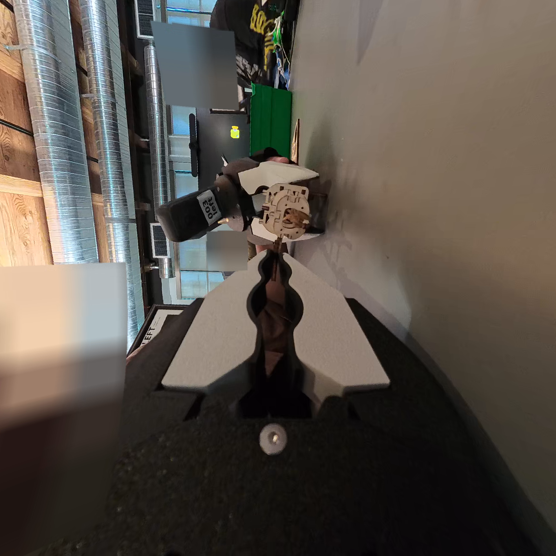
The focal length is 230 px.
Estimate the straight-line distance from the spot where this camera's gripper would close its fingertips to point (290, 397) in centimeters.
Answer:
14.8

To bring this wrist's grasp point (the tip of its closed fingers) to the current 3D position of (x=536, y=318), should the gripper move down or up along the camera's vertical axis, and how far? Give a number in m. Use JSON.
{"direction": "down", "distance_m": 0.024}

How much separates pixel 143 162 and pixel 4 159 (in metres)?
2.328

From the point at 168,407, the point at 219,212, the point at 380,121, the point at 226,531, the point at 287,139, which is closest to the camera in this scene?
the point at 226,531

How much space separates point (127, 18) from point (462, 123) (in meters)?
6.222

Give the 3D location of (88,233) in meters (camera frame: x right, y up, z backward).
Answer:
(-2.270, 0.536, -2.793)

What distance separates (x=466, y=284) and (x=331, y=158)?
0.178 m

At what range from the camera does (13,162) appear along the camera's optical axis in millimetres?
2519

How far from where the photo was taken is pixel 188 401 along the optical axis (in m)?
0.060

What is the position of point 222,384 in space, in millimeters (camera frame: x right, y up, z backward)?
(-15, -30, -65)

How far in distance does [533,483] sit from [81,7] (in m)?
4.847

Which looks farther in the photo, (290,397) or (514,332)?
(290,397)

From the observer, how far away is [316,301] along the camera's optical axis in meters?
0.094

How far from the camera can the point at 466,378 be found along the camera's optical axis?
6.4 centimetres

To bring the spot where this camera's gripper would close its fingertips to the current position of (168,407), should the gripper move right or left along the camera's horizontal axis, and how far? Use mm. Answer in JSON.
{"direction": "left", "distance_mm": 27}

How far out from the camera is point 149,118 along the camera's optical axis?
4.230 meters

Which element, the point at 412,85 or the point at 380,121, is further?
the point at 380,121

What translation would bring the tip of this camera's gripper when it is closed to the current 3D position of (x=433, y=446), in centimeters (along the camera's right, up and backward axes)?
(3.5, -5.3, 10.0)

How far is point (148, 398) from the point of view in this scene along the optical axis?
0.061 metres

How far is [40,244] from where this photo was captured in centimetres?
283.6

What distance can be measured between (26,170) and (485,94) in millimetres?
4067

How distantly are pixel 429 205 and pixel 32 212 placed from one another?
400.9 centimetres

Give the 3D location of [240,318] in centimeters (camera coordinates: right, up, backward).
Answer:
(-1.4, -1.5, -8.6)

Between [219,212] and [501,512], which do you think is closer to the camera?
[501,512]

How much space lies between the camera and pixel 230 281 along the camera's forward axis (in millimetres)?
106

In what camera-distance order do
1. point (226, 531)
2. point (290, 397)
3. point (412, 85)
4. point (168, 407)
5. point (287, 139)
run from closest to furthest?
point (226, 531)
point (168, 407)
point (412, 85)
point (290, 397)
point (287, 139)

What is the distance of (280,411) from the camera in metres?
0.217
